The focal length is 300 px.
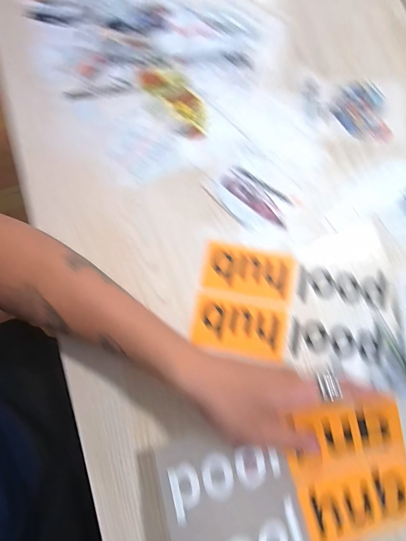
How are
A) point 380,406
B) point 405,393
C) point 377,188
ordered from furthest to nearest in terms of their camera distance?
point 377,188, point 405,393, point 380,406

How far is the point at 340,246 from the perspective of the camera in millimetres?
337

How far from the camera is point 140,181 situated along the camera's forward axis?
34.2 centimetres

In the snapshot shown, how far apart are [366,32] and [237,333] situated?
0.400 metres

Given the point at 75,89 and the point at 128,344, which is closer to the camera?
the point at 128,344

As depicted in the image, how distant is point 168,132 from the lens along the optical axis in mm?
353

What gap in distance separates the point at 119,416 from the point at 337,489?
0.205 metres

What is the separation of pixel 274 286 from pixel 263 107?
8.56 inches

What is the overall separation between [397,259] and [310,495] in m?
0.251

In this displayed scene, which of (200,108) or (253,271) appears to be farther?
(200,108)

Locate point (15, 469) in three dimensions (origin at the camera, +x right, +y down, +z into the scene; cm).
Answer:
(-19.0, 20.1, 30.4)

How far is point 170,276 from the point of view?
32.7 cm

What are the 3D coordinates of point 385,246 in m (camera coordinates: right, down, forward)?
(0.206, -0.027, 0.339)

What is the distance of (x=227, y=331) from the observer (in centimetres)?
31.5

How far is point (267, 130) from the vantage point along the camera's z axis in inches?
14.10

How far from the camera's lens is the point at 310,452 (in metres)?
0.257

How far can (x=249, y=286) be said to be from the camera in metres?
0.323

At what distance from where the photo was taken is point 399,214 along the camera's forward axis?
34.6 centimetres

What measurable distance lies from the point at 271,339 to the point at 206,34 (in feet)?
1.239

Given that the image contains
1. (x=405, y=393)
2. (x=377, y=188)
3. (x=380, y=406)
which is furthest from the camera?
(x=377, y=188)

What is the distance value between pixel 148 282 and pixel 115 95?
0.229m

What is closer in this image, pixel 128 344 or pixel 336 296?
pixel 128 344

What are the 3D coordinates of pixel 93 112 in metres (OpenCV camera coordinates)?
(-0.130, -0.186, 0.355)
